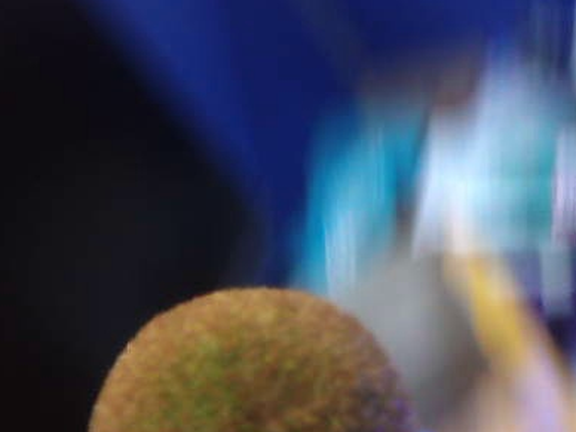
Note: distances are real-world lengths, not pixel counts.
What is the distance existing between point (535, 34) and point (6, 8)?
1.867 feet

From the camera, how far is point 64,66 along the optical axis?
0.454 metres

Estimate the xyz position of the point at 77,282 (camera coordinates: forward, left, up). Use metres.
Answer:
(0.443, 0.136, -0.043)

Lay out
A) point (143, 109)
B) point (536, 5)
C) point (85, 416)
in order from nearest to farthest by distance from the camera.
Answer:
1. point (85, 416)
2. point (143, 109)
3. point (536, 5)

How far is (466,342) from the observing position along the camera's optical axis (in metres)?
0.278

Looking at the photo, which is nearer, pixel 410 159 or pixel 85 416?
pixel 85 416

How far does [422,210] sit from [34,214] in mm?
327

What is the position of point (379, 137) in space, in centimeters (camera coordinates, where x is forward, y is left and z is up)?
(80.9, -11.0, 9.5)

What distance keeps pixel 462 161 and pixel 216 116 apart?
0.263 m

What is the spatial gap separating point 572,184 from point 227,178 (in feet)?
0.921

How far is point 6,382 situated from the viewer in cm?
40.0

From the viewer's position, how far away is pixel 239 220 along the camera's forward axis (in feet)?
1.852

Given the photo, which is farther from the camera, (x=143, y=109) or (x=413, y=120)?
(x=413, y=120)

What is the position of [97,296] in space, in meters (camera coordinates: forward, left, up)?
(0.453, 0.126, -0.053)

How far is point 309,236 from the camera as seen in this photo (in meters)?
0.760

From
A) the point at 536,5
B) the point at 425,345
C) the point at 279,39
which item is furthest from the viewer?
the point at 279,39

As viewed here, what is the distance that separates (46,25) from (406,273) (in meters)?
0.291

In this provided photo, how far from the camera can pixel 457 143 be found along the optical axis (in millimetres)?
748

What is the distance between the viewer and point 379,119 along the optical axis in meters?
0.856

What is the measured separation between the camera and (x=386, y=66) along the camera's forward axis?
2.918 ft

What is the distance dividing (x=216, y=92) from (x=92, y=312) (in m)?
0.337

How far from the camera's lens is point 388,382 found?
9.4cm

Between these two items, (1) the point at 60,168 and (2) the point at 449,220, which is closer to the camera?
(1) the point at 60,168
